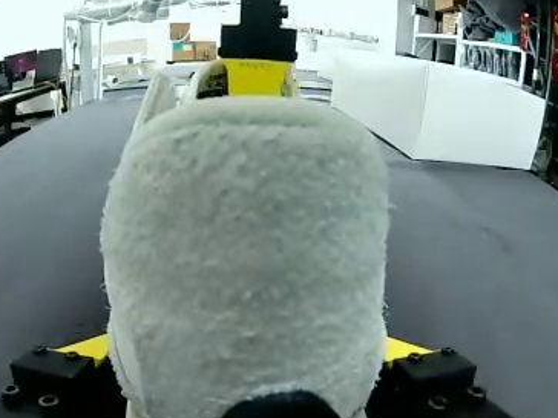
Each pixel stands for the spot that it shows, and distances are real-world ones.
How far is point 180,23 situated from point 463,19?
3.566m

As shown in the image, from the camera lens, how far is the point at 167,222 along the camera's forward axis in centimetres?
5.9

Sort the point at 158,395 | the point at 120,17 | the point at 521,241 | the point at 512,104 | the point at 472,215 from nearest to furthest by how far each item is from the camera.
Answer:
1. the point at 158,395
2. the point at 521,241
3. the point at 472,215
4. the point at 512,104
5. the point at 120,17

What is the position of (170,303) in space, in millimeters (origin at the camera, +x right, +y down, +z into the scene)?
(-21, 19, 59)

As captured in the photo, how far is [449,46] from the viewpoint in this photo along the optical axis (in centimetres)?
378.1

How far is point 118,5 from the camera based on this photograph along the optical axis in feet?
4.472

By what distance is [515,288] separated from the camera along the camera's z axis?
18.9 cm

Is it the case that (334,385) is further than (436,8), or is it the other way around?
(436,8)

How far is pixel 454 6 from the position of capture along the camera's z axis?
3.322m

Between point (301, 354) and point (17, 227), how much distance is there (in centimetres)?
26.7

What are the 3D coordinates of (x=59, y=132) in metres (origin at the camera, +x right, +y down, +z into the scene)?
(-0.401, -0.146, 0.481)

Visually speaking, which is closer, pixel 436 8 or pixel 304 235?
pixel 304 235

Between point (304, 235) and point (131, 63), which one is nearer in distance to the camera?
point (304, 235)

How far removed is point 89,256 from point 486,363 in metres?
0.253

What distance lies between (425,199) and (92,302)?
30.8 cm

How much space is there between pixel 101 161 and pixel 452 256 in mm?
384

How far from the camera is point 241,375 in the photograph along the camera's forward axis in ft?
0.191

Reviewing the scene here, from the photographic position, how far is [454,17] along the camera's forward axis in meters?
3.350

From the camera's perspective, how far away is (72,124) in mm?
528

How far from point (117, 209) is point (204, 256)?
0.022 m

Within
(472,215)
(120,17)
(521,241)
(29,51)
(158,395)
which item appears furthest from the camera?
(29,51)

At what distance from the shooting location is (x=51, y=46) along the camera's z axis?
3.523 m

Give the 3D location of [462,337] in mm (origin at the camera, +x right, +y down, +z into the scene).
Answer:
(106, 71, 151)
